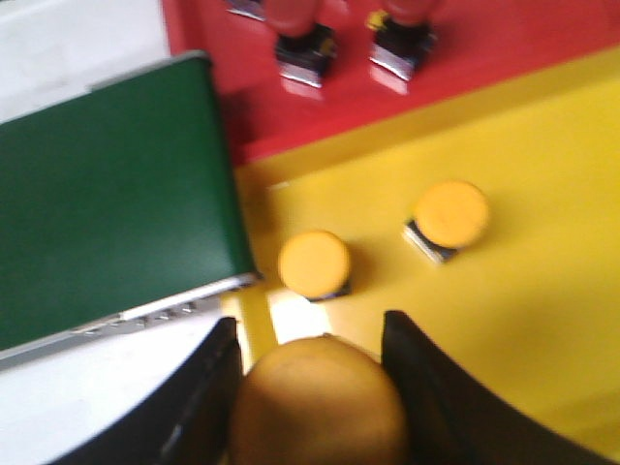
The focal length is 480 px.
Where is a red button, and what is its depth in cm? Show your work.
Pixel: (289, 16)
Endpoints: (266, 18), (315, 18)
Size in pixels = 315 − 266 = 49 px
Real size ≈ 3.0 cm
Distance = focal length × real size ÷ size in pixels = 480 × 3.0 ÷ 49 = 29.4 cm
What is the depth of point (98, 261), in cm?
28.7
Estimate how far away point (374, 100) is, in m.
0.35
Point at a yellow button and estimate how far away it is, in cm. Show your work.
Pixel: (313, 261)
Endpoints: (278, 264), (350, 264)
Size in pixels = 350 − 278 = 72 px
Real size ≈ 3.9 cm
Distance = focal length × real size ÷ size in pixels = 480 × 3.9 ÷ 72 = 26.0 cm
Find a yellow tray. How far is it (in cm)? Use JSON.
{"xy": [521, 309], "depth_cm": 30.8}
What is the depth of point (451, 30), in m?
0.35
